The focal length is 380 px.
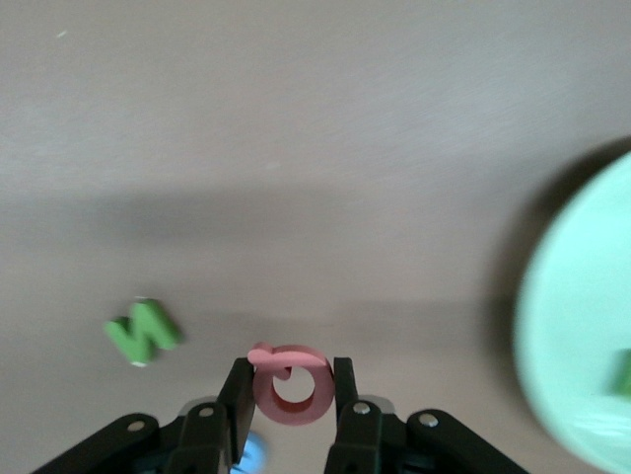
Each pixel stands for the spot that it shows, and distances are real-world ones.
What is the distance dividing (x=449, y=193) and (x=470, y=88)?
2.19 inches

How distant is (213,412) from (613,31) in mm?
255

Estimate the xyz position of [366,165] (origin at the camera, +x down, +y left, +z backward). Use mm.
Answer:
(-40, -26, -207)

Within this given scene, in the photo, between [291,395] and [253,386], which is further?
[291,395]

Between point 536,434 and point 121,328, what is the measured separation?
0.850 ft

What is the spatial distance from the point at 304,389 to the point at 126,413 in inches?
4.42

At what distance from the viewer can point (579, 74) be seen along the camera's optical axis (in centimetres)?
19.8

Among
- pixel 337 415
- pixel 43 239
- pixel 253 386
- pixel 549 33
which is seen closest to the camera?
pixel 337 415

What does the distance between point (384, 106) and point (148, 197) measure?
13.8cm

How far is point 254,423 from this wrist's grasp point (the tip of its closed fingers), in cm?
9.5

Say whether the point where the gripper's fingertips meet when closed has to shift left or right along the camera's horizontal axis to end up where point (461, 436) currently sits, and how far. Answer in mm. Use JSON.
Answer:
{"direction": "right", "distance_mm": 49}

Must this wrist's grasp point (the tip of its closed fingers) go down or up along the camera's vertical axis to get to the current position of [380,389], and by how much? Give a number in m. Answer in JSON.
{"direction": "down", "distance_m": 0.032}

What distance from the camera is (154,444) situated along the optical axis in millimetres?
107

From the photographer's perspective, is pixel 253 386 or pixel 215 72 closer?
pixel 253 386

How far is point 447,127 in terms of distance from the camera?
20.4cm

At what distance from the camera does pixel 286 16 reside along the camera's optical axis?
19.4cm

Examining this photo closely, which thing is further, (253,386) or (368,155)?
(368,155)

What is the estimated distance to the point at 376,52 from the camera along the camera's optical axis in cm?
19.7

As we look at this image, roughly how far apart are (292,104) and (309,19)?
43 mm

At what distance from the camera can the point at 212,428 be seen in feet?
0.353

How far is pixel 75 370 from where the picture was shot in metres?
0.231

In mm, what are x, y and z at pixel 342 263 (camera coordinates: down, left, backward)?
(14, -14, -217)

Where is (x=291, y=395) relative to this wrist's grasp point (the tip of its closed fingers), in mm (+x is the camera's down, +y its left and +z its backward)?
(36, 5, -69)

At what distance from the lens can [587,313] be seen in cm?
21.7

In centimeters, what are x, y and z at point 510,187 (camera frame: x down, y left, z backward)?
(-2.8, -10.6, -20.8)

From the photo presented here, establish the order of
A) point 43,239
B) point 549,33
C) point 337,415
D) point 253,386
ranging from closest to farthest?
point 337,415 < point 253,386 < point 549,33 < point 43,239

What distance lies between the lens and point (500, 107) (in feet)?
0.661
